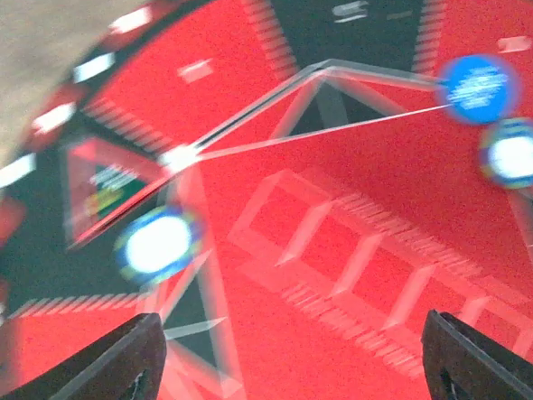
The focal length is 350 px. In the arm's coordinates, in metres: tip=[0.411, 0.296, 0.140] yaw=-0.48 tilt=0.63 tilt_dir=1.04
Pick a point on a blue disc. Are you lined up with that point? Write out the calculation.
Blue disc: pixel (481, 91)
Going straight down, the gripper lands at: (285, 302)
Gap right in the image ≈ 0.131 m
Gap up in the image ≈ 0.137 m
Image right, in the arm's axes = (cos(yaw), sin(yaw)) = (cos(-0.48), sin(-0.48)) = (0.887, -0.462)
Image up, in the arm's axes = (-sin(yaw), cos(yaw)) = (0.462, 0.887)
Move = gap right × image right + gap up × image up = 0.131 × (0.887, -0.462) + 0.137 × (0.462, 0.887) = (0.179, 0.061) m
New position = tip + move = (0.411, 0.296) + (0.179, 0.061) = (0.590, 0.357) m
Length of the move = √(0.179² + 0.061²) = 0.189 m
Lined up (within 0.02 m)? 0.189 ≥ 0.02, so no
